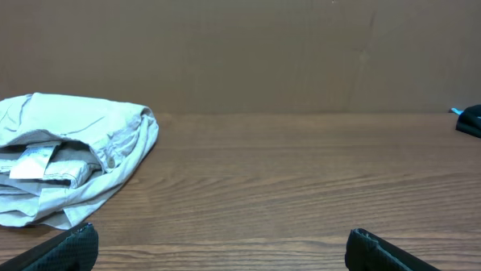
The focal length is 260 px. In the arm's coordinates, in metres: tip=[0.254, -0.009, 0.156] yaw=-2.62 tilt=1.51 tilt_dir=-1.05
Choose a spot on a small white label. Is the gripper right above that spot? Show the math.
Small white label: pixel (28, 168)
Going straight down, the gripper lands: below the picture
Error right in the picture ≈ -0.244 m
Error up in the picture ≈ 0.208 m
Picture right, in the arm's axes = (cos(yaw), sin(yaw)) = (cos(-2.62), sin(-2.62)) = (-0.867, -0.498)
Picture up, in the arm's axes = (-sin(yaw), cos(yaw)) = (0.498, -0.867)
Move = error right * picture right + error up * picture up = -0.244 * (-0.867, -0.498) + 0.208 * (0.498, -0.867) = (0.315, -0.059) m
Goal = tip + move = (0.254, -0.009) + (0.315, -0.059) = (0.569, -0.068) m
Distance to move = sqrt(0.315^2 + (-0.059)^2) = 0.320 m
Lined up (within 0.02 m)? 0.320 >= 0.02, so no
